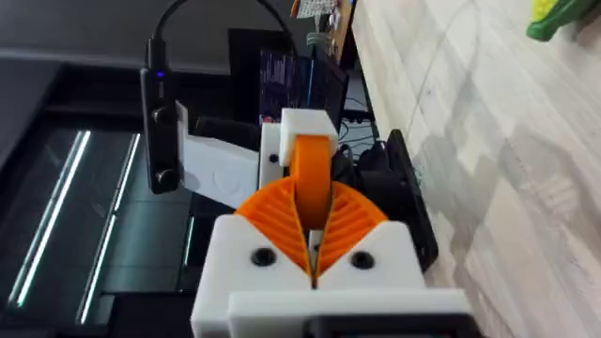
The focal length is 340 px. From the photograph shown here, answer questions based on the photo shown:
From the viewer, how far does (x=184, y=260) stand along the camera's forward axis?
2712 mm

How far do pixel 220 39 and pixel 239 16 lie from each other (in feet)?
0.954

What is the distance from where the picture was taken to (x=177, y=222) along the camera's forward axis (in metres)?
2.893

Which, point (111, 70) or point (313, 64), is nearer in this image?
point (313, 64)

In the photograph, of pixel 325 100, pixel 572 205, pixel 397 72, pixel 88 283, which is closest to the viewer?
pixel 572 205

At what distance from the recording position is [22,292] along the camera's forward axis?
2.294m

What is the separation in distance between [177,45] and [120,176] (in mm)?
1248

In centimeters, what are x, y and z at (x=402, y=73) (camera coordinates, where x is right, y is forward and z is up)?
(14.2, 50.0, 13.1)

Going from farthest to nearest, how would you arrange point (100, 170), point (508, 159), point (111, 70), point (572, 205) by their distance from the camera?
point (111, 70), point (100, 170), point (508, 159), point (572, 205)

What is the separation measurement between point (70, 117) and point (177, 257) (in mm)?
1529

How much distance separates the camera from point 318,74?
109.6 centimetres

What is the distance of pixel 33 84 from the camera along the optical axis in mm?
2894

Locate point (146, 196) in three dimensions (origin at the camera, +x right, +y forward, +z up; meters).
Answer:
(-1.362, 2.969, -0.287)

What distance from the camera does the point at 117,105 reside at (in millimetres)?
3021

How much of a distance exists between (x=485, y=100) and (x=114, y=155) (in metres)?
3.281

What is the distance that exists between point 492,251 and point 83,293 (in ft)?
9.289

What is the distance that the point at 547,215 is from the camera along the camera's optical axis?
0.231 meters

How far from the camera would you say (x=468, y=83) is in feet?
1.089

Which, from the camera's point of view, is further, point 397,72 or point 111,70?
point 111,70

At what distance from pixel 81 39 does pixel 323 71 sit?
2.852 m

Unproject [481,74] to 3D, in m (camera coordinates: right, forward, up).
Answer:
(0.160, 0.312, 0.081)

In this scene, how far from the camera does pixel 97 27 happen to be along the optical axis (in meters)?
2.875

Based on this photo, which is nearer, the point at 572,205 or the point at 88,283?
the point at 572,205
